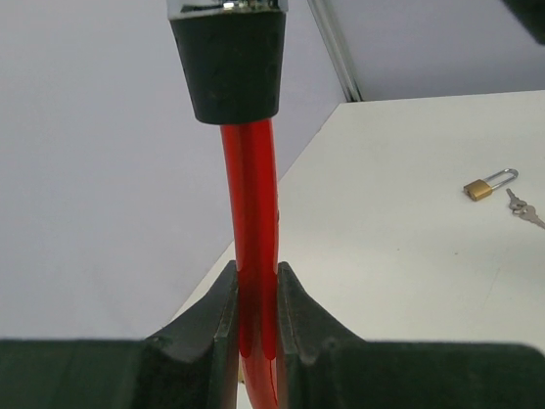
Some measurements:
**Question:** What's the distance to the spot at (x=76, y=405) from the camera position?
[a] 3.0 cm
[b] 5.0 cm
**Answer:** a

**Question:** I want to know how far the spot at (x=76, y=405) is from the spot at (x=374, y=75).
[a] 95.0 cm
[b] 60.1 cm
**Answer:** a

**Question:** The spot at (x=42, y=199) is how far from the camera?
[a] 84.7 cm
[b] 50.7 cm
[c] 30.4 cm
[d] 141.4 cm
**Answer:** b

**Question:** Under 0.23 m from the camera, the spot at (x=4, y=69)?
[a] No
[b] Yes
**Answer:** a

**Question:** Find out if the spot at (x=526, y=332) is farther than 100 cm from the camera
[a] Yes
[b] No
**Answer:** b

